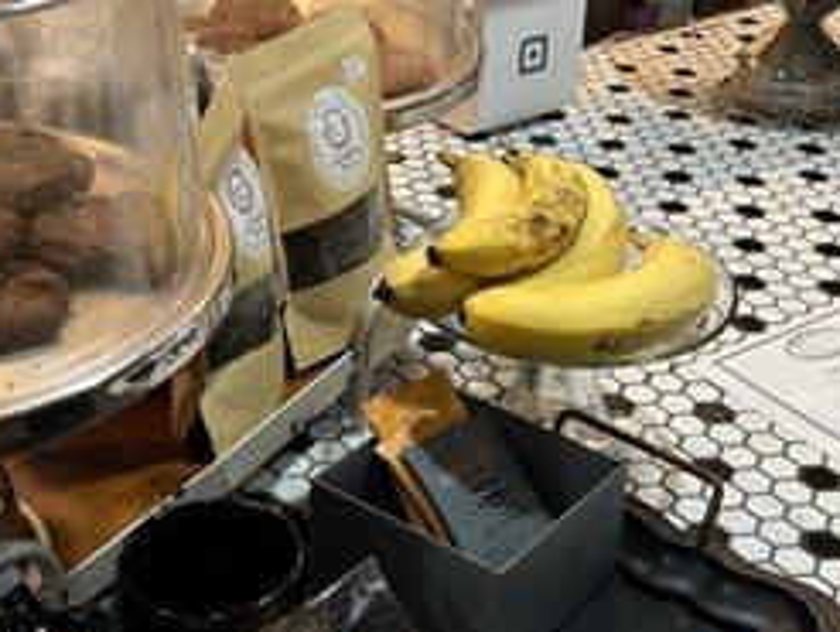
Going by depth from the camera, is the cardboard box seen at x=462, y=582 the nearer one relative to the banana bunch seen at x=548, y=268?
yes
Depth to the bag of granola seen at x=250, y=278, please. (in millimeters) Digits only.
1067
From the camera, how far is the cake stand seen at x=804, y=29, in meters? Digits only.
1.634
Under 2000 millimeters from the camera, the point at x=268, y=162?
yes
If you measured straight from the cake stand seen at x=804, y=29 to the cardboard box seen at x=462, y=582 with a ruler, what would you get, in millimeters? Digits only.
822
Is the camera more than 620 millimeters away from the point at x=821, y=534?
yes
